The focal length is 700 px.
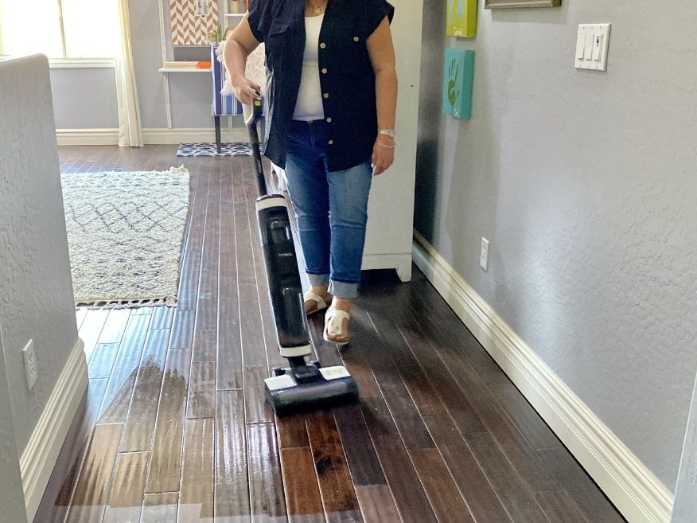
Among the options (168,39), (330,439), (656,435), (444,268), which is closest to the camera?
(656,435)

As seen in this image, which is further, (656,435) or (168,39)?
(168,39)

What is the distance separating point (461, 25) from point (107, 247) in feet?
6.76

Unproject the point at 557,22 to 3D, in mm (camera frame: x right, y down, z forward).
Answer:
(575, -660, 1992)

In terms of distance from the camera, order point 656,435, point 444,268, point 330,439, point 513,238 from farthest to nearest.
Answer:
point 444,268 > point 513,238 > point 330,439 > point 656,435

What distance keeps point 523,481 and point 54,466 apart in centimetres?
122

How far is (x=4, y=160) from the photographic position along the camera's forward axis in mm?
1513

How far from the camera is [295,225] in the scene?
3.47m

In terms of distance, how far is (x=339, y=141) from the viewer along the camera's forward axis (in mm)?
2359

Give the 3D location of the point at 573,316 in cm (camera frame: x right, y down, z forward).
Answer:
(61, 15, 197)

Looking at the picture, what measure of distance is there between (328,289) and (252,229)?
1.24m

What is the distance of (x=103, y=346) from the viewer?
2.51m

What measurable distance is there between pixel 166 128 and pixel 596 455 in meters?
5.75

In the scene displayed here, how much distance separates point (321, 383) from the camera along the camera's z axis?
7.10 ft

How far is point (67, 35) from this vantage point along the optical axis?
21.6 ft

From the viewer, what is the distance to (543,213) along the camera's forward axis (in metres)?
2.12

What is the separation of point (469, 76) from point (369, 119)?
50 cm

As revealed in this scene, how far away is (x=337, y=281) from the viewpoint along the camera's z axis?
261 centimetres

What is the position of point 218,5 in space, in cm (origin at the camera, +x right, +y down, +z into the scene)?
(-119, -234, 639)

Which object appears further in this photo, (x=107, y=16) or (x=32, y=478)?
(x=107, y=16)

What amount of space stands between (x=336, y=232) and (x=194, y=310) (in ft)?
2.40

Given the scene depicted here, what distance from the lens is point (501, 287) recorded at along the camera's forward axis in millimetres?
2448

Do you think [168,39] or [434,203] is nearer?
[434,203]
